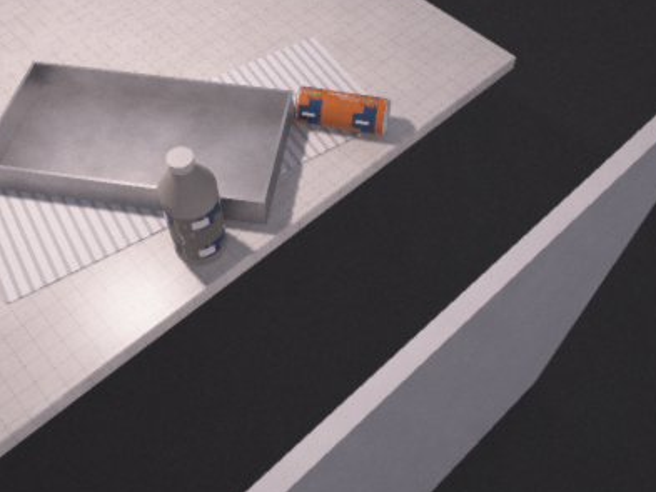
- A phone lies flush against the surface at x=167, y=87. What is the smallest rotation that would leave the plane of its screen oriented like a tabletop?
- about 89 degrees
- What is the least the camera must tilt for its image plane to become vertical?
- about 58 degrees
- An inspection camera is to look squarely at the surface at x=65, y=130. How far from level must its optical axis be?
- about 90 degrees
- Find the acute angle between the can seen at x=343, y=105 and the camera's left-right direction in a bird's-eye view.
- about 11 degrees
